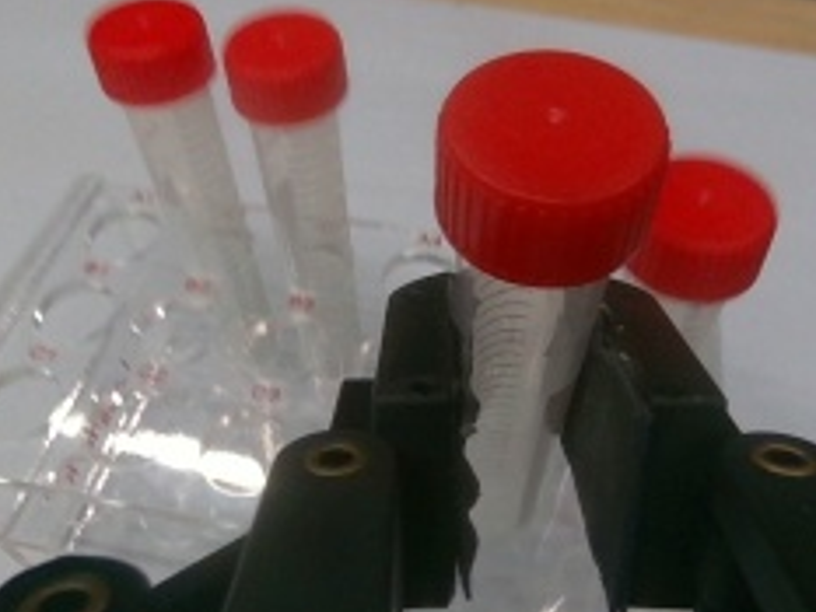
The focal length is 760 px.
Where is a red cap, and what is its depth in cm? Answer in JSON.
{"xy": [551, 131], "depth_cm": 5.9}
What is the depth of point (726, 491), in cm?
6.9
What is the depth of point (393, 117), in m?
0.32
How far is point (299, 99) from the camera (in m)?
0.13
